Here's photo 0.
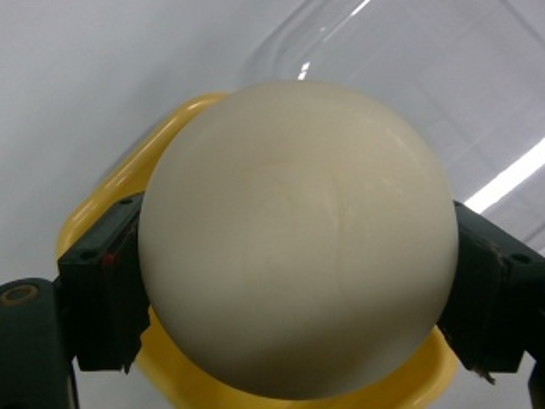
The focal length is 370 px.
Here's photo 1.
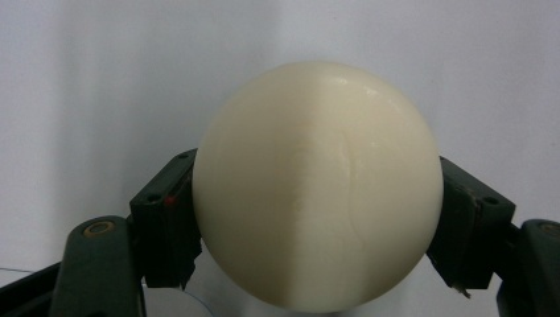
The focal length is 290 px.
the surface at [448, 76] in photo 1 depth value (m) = 0.10
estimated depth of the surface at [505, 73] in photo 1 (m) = 0.10
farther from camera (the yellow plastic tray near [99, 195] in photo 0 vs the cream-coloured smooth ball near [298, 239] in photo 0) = yellow plastic tray
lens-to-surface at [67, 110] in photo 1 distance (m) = 0.11
